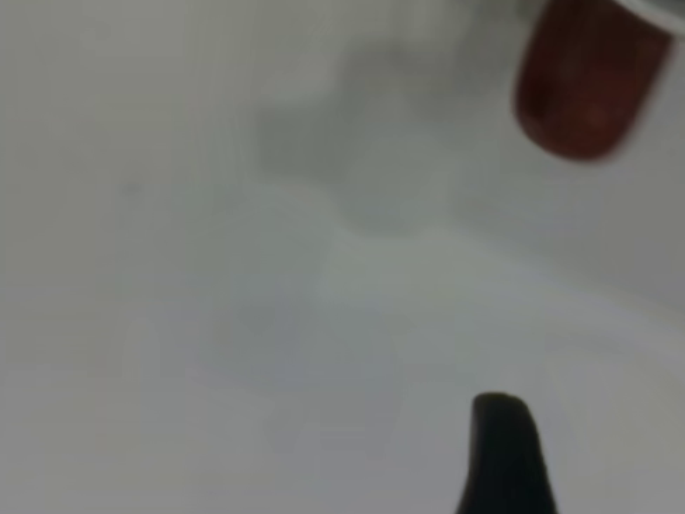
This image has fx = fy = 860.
The estimated depth of the point at [459, 386] from the camera is 29.5 centimeters.
From where the picture was taken, the point at [221, 75] is about 25.1 centimeters away.
Between the point at [539, 336] and the point at [320, 486], the one closer to the camera is the point at [539, 336].
Ranking the point at [406, 3] and the point at [580, 395] by depth, the farther comes out as the point at [580, 395].
The actual distance between the point at [539, 336] and the point at [671, 346] is close to 4.2 centimeters.
The depth at the point at [671, 346] is 27.6 centimeters.
The segment joining the point at [320, 486] and the point at [221, 75] has a length of 16.0 centimeters.
